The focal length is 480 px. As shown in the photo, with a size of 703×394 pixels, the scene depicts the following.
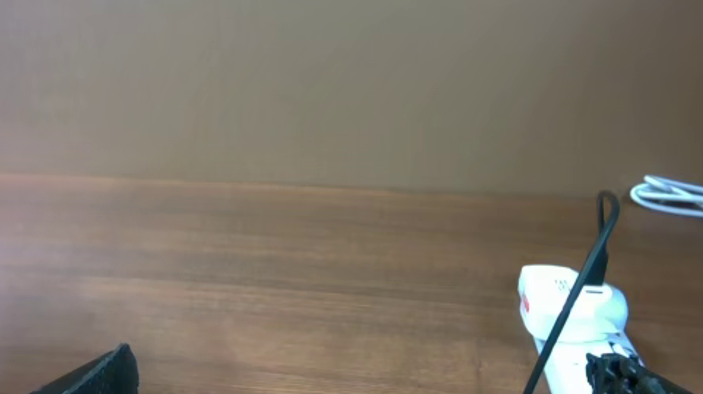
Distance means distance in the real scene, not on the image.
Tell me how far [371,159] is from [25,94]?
1.556 ft

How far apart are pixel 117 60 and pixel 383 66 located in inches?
13.40

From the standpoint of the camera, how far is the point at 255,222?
1.830 ft

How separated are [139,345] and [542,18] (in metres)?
0.53

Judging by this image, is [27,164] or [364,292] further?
[27,164]

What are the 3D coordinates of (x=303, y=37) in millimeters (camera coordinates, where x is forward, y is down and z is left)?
(580, -194, 58)

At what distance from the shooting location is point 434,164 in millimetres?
633

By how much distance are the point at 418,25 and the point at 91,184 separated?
19.03 inches

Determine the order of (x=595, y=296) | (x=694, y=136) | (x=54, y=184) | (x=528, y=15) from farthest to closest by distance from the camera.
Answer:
(x=54, y=184), (x=694, y=136), (x=528, y=15), (x=595, y=296)

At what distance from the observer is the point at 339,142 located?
0.63 metres

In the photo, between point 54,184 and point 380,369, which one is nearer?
point 380,369

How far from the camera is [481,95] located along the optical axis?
58.8 cm

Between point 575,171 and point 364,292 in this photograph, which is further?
point 575,171

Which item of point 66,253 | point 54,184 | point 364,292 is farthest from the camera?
point 54,184

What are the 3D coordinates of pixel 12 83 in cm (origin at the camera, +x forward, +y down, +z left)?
(64.4, -15.1, 45.2)

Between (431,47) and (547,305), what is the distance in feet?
1.15

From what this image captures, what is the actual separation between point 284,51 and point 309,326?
0.35m

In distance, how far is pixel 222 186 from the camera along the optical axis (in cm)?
65.2

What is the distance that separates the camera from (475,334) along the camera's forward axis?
15.08 inches

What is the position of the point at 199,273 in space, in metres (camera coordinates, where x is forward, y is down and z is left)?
(0.462, 0.074, 0.146)

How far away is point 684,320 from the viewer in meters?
0.40

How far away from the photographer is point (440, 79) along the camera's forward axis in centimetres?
58.5

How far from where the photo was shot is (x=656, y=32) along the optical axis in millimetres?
537
